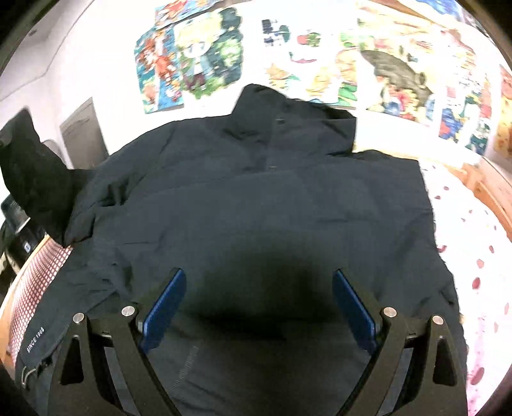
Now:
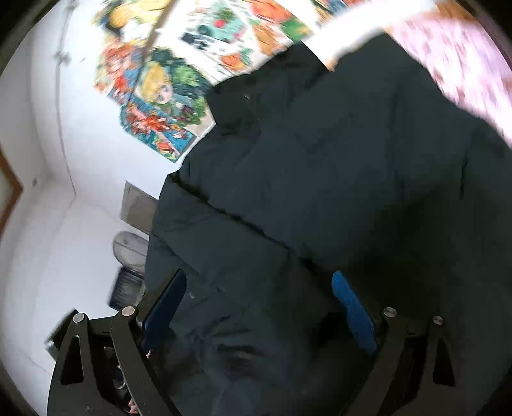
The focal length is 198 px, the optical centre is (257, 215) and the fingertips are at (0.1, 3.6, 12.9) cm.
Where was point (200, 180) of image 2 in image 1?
[180, 157]
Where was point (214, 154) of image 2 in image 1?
[210, 142]
